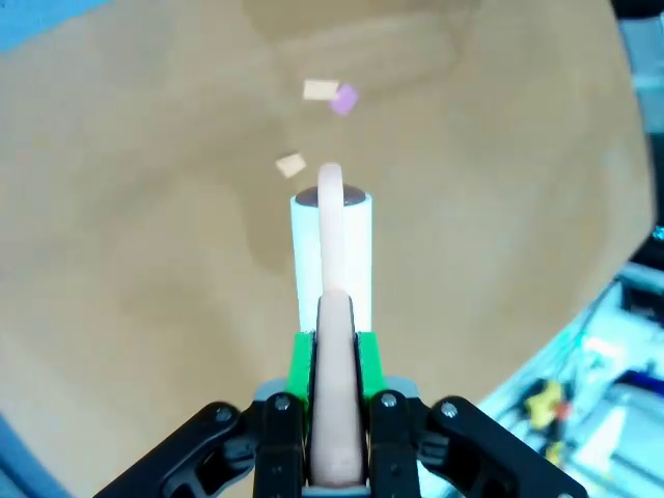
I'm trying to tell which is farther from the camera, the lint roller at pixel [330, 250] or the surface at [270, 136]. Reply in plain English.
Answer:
Depth comparison of the lint roller at pixel [330, 250] and the surface at [270, 136]: the farther is the surface at [270, 136].
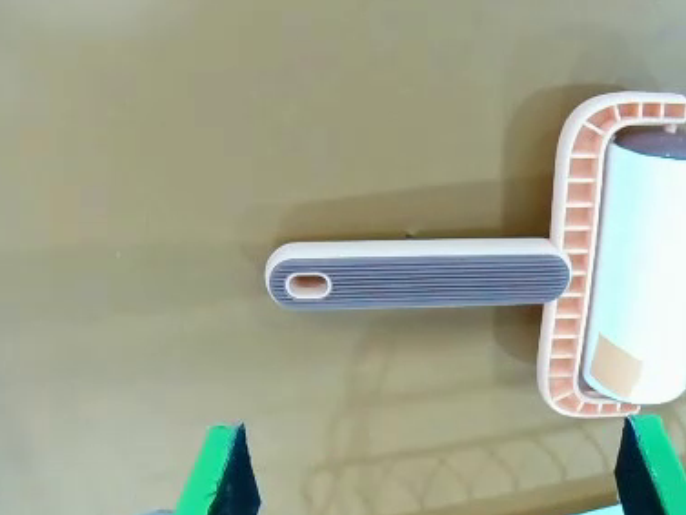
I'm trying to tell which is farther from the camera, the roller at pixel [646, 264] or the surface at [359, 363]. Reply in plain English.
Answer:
Depth comparison of the roller at pixel [646, 264] and the surface at [359, 363]: the farther is the surface at [359, 363].
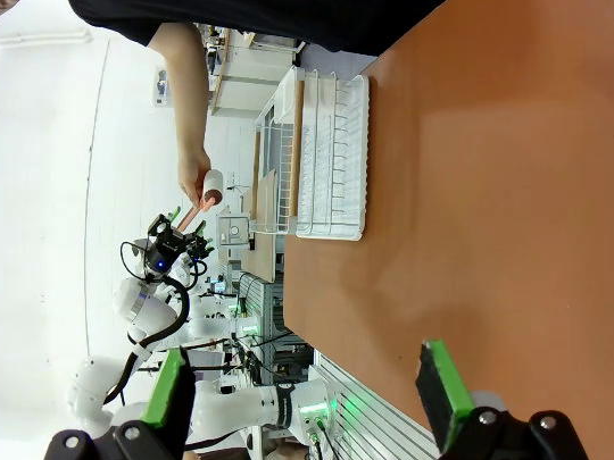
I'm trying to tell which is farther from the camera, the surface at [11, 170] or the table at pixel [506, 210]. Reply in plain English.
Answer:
Depth comparison of the surface at [11, 170] and the table at pixel [506, 210]: the farther is the surface at [11, 170].
